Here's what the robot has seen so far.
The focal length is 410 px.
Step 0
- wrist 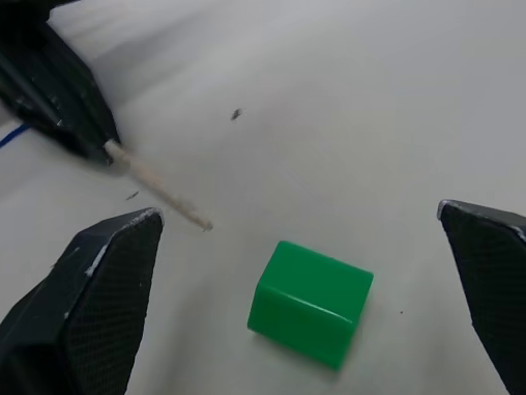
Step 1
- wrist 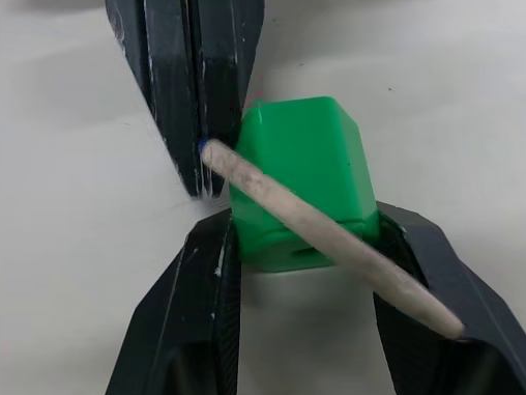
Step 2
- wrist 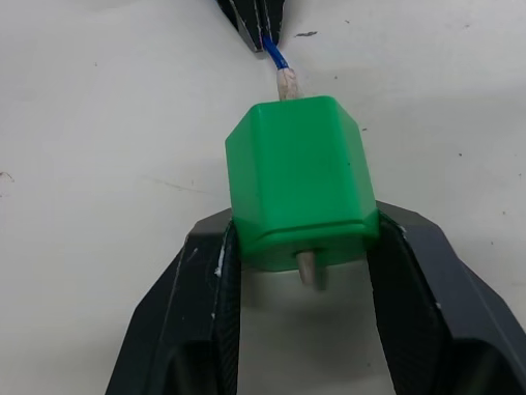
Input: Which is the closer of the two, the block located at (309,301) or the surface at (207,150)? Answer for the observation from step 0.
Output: The block located at (309,301).
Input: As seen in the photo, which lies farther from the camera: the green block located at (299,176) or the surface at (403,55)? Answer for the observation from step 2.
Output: The surface at (403,55).
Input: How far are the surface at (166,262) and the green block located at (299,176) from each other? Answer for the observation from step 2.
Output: Roughly 44 mm.
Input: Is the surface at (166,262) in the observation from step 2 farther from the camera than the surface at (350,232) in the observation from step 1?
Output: Yes.
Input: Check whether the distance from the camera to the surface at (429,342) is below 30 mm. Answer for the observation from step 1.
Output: No.
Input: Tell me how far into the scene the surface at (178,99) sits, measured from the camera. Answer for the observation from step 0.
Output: Roughly 199 mm.
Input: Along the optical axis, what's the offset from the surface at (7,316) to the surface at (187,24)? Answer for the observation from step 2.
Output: Roughly 23 mm.
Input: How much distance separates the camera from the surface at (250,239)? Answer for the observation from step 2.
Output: Roughly 81 mm.
